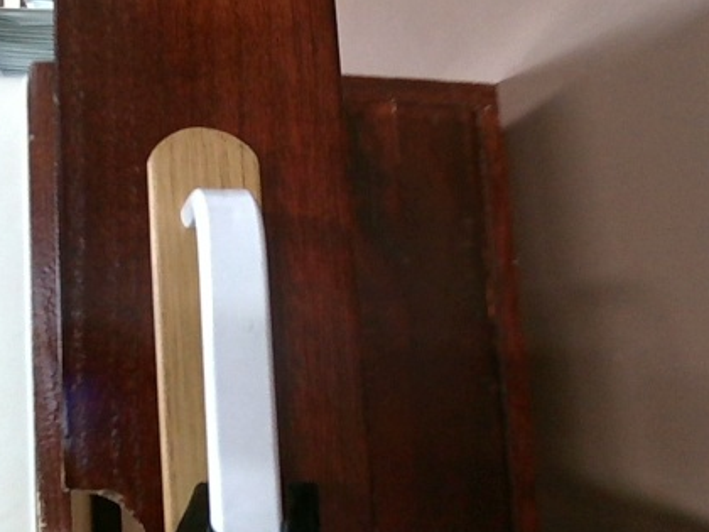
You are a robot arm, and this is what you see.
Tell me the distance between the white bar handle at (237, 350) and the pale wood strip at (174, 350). 2.9 cm
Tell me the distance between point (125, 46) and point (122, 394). 9.2 cm
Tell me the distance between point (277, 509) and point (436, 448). 15.5 cm
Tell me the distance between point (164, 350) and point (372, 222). 14.0 cm
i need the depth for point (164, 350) 15.9 cm
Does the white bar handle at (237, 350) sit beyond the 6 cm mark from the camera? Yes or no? yes
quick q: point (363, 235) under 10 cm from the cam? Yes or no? no
